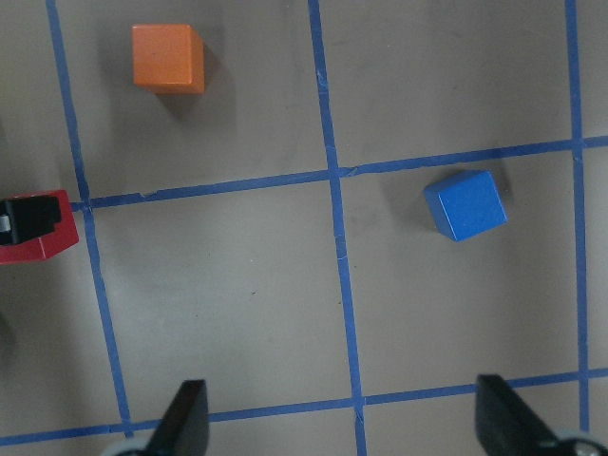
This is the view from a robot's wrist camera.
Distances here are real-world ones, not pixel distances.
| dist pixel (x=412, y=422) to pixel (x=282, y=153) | 312 mm |
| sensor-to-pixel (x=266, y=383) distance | 461 mm |
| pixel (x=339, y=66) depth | 417 mm |
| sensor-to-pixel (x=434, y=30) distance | 412 mm |
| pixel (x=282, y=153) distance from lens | 428 mm |
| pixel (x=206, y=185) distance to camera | 432 mm |
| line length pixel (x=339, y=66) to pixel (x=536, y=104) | 192 mm |
